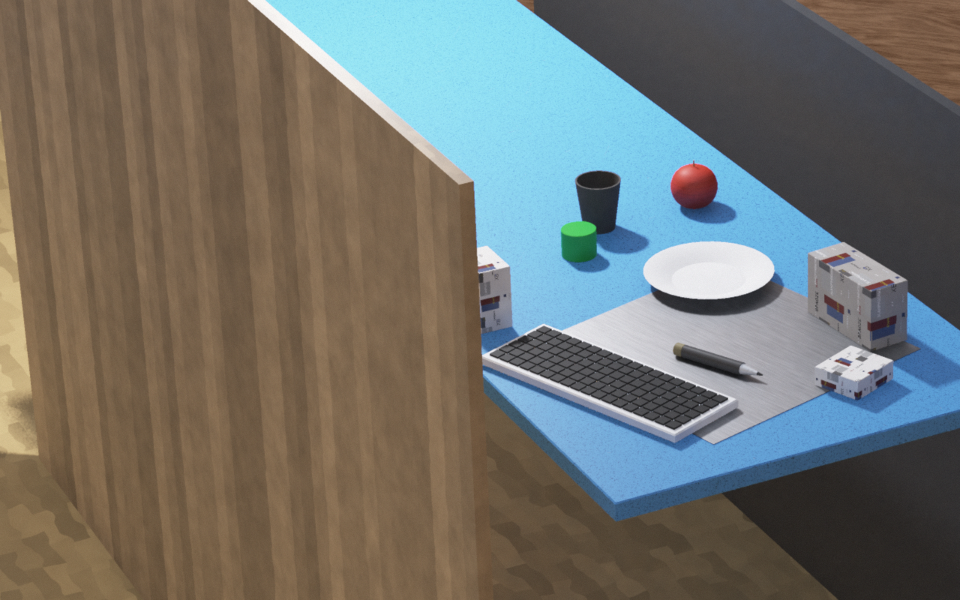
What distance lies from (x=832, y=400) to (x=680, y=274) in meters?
0.432

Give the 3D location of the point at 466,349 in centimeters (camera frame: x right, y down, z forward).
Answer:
(-1.6, 6.0, 427.8)

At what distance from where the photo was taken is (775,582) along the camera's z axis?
19.485 ft

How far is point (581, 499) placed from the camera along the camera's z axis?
6.221m

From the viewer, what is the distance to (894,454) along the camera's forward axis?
18.289 ft

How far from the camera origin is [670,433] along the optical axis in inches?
181.69

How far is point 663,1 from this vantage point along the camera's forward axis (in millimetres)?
5986

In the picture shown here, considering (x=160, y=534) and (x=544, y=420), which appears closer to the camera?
(x=544, y=420)

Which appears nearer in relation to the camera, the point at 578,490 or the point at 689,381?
the point at 689,381

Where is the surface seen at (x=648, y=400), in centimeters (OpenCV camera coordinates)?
(22.7, 13.6, 469.4)

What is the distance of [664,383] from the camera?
4.737m

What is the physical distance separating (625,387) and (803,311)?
356 mm

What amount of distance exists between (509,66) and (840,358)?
4.047ft

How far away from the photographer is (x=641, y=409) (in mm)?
4670

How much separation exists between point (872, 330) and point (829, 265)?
116mm

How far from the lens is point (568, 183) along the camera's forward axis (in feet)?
17.630

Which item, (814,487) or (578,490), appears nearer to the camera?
(814,487)
